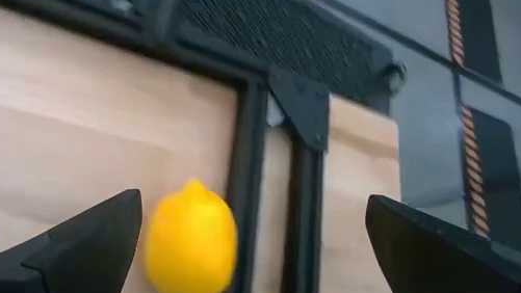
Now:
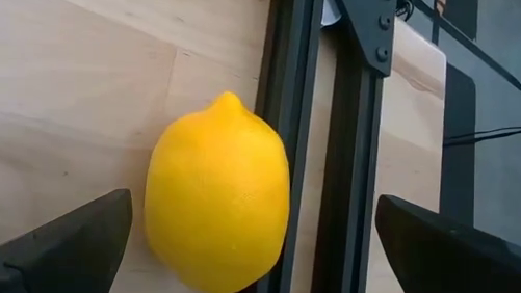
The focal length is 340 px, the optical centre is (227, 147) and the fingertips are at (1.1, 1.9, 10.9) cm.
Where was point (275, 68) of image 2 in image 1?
[235, 157]
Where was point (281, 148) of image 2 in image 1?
[229, 211]
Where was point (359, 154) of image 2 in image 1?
[305, 212]
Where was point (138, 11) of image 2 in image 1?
[143, 131]
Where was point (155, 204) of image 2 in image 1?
[150, 250]
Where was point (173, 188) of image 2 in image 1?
[159, 240]
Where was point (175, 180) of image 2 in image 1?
[160, 235]
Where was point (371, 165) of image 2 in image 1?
[316, 219]
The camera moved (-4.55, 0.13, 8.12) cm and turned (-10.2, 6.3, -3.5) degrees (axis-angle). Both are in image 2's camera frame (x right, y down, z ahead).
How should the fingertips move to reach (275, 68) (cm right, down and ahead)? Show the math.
Same point in image 1: (235, 157)
Lens distortion: small
Corrected for the turn = (235, 157) rotated by (10.2, -6.3, 3.5) degrees = (199, 95)
Parallax in x = 199 - 275 = -76 px
Pixels from centre = 199 - 227 = -28 px
Depth = (focal length · move right - pixels from centre · move ahead) / parallax = (340 · (-4.55) - (-28) · 8.12) / (-76) = (-1547 - (-227.36)) / (-76) = -1319.64 / (-76) = 17.4 cm
Right of the camera = (x - centre x) · depth / focal length = (275 - 227) · 17.4 / 340 = 2.5 cm
Down from the camera = (y - centre y) · depth / focal length = (68 - 147) · 17.4 / 340 = -4.0 cm
From the fingertips = (right, down, depth) - fingertips = (2.5, -4.0, 17.4) - (1.1, 1.9, 10.9) = (1.4, -5.9, 6.5) cm
Would the fingertips close on that exact spot? no
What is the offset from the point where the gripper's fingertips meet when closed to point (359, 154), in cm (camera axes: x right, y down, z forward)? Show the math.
Same point in image 1: (305, 212)
Lens distortion: small
Corrected for the turn = (305, 212) rotated by (10.2, -6.3, 3.5) degrees = (263, 153)
Parallax in x = 263 - 359 = -96 px
Pixels from centre = 263 - 227 = 36 px
Depth = (focal length · move right - pixels from centre · move ahead) / parallax = (340 · (-4.55) - 36 · 8.12) / (-96) = (-1547 - 292.32) / (-96) = -1839.32 / (-96) = 19.2 cm
Right of the camera = (x - centre x) · depth / focal length = (359 - 227) · 19.2 / 340 = 7.5 cm
Down from the camera = (y - centre y) · depth / focal length = (154 - 147) · 19.2 / 340 = 0.4 cm
From the fingertips = (right, down, depth) - fingertips = (7.5, 0.4, 19.2) - (1.1, 1.9, 10.9) = (6.4, -1.5, 8.3) cm
Would the fingertips close on that exact spot? no
